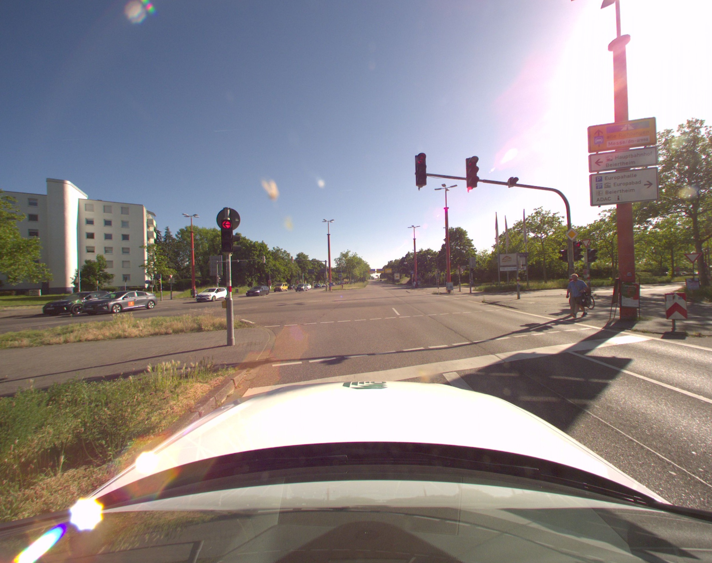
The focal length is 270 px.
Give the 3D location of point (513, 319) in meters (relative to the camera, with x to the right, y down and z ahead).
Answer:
(6.02, 1.53, 10.53)

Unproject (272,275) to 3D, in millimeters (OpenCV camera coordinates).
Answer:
(-24800, -1159, 75091)

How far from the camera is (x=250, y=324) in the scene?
9.95m

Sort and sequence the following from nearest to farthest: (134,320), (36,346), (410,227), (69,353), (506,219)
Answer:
1. (69,353)
2. (36,346)
3. (134,320)
4. (506,219)
5. (410,227)

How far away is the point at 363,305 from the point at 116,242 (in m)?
63.3

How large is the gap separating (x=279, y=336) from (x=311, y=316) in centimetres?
438

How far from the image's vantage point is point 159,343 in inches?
289

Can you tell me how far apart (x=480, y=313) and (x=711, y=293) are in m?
16.4

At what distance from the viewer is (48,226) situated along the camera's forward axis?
155ft

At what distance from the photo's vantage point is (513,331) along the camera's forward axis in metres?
7.93

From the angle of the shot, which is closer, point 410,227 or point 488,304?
point 488,304

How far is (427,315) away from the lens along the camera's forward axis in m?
12.0

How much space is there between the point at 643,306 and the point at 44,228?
82.5 meters

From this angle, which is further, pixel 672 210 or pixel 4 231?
pixel 4 231

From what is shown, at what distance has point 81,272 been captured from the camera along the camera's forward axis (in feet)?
171

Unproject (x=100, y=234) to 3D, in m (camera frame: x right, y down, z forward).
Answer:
(-52.33, -9.06, 53.61)

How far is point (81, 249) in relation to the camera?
52.1 metres

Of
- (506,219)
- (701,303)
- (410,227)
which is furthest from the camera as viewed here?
(410,227)

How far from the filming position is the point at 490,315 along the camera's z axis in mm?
11532

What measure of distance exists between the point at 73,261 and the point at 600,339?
73.5 metres

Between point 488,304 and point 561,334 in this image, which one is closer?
point 561,334

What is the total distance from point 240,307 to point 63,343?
9.92 m

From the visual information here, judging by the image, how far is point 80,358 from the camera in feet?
19.7
